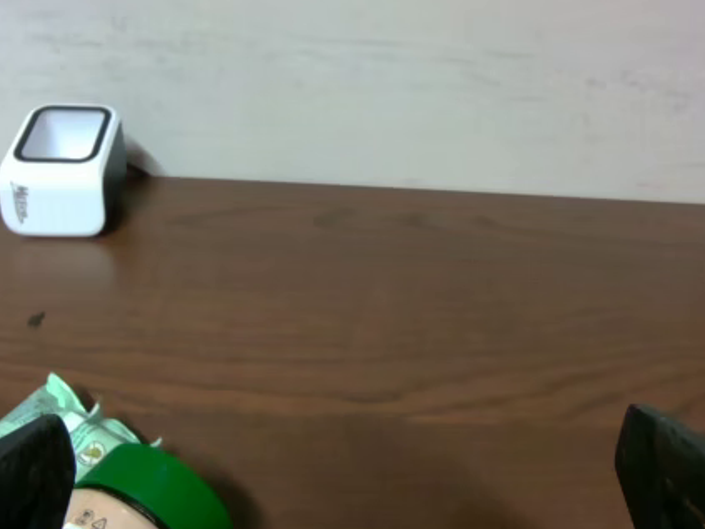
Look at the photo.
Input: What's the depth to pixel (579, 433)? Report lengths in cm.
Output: 32.7
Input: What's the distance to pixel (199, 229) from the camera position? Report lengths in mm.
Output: 509
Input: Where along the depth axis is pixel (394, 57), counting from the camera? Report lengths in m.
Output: 0.554
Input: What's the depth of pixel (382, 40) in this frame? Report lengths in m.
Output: 0.545
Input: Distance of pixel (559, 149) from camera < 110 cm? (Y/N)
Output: Y
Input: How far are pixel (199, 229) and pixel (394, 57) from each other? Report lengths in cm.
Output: 26.3
